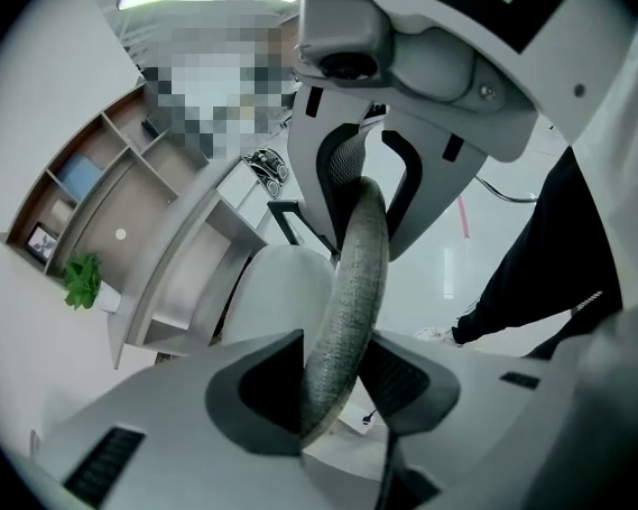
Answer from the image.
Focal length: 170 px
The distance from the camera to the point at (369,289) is 0.092 m.
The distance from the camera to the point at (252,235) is 0.831 m.
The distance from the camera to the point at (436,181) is 0.057 m.
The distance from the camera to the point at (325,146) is 0.072 m.
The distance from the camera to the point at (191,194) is 0.573 m.
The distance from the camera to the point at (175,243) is 0.473 m.
